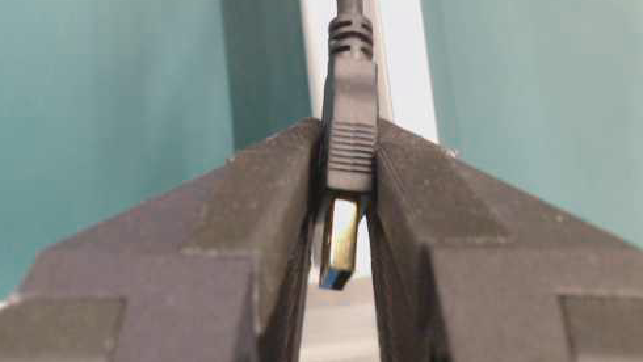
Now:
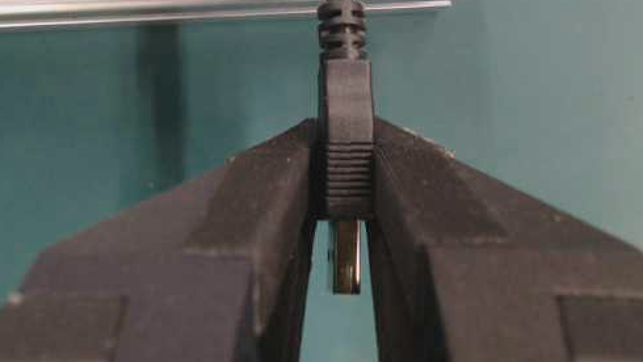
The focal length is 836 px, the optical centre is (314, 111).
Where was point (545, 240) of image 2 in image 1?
on the gripper
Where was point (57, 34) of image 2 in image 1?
out of view
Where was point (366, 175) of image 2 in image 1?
moved
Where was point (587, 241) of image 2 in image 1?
on the gripper
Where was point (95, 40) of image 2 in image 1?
out of view
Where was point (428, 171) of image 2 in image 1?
on the gripper
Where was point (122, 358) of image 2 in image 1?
on the gripper
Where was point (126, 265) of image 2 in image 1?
on the gripper
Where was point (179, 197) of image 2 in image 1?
on the gripper
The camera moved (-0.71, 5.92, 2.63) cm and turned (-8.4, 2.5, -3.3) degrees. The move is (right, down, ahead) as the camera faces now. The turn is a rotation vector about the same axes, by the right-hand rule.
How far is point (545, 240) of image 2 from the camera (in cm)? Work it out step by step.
Match in image 1: it moves with the camera, so can't triangulate
Estimated depth ~ 8.3 cm
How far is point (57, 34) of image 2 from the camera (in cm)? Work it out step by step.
Match in image 1: out of view, so can't triangulate
Estimated depth ~ 19.4 cm
